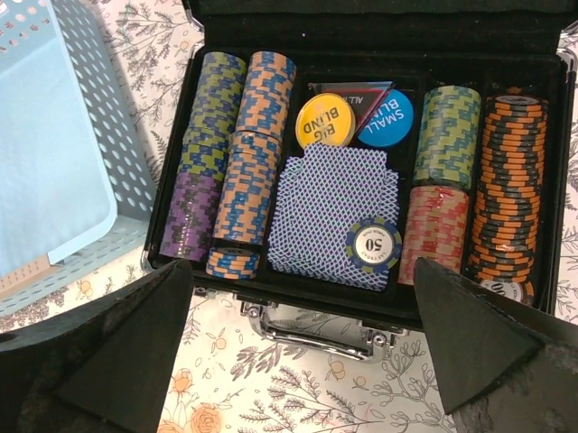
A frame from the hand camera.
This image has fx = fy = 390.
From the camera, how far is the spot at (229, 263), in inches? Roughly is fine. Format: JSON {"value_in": 11}
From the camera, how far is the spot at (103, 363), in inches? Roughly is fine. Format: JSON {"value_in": 3}
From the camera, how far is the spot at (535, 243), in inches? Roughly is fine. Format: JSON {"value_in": 10}
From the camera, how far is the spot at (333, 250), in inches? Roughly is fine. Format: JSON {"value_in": 11}
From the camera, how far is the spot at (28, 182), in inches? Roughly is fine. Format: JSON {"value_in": 16}
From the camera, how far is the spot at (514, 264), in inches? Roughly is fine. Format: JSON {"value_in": 10}
